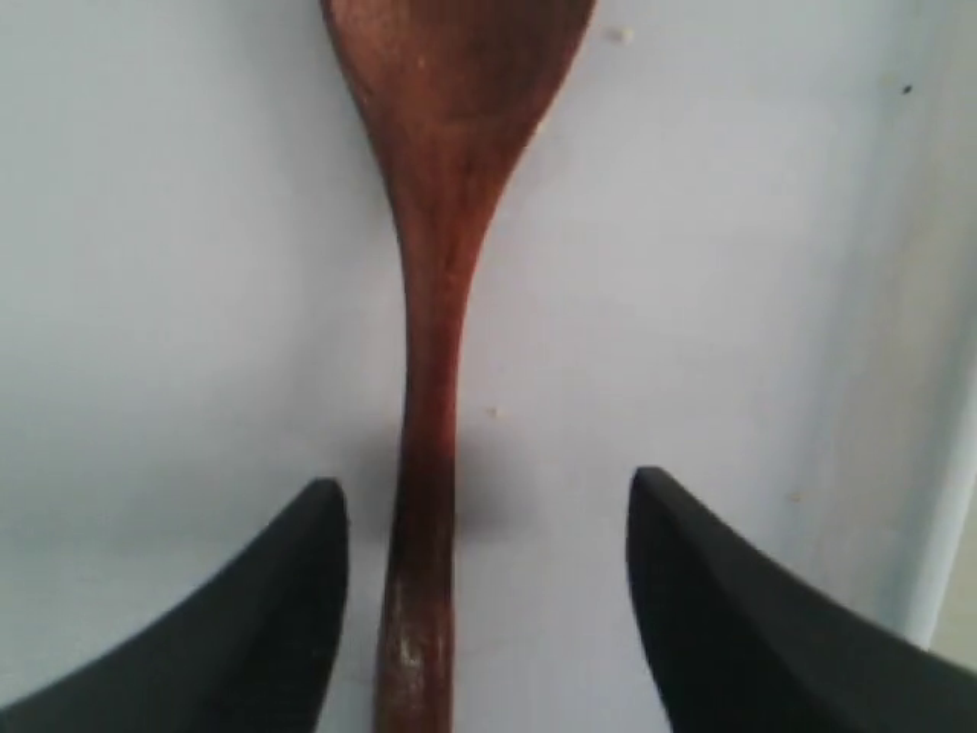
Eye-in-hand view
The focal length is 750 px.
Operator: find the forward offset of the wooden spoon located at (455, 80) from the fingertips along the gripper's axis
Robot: around 0.012 meters
